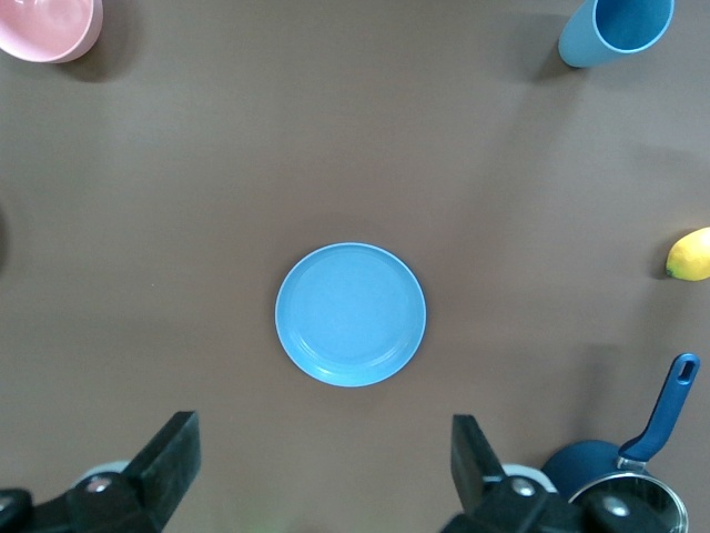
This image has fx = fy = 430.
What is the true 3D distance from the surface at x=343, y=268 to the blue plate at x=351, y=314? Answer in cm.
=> 7
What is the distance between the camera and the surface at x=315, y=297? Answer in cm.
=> 58
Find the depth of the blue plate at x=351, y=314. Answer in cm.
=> 59
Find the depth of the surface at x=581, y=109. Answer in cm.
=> 54
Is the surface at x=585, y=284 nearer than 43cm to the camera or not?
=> No.
